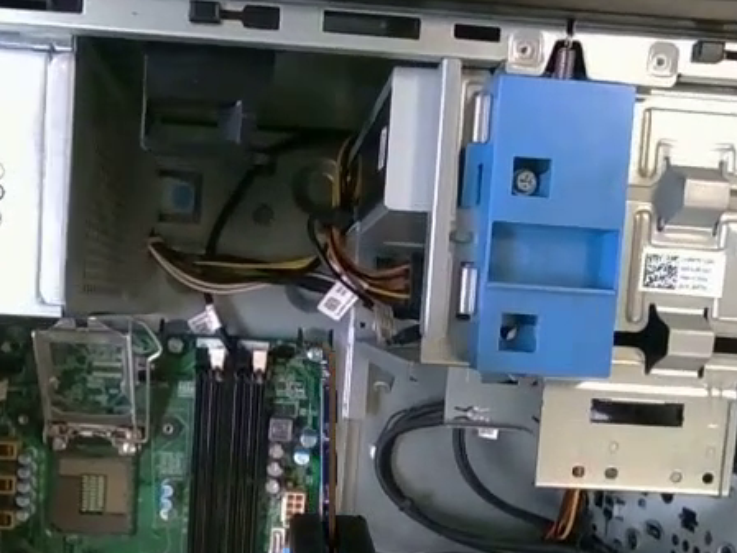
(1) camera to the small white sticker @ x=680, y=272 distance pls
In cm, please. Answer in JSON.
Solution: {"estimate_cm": 19}
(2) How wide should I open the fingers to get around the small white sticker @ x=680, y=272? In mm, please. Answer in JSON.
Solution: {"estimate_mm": 13}
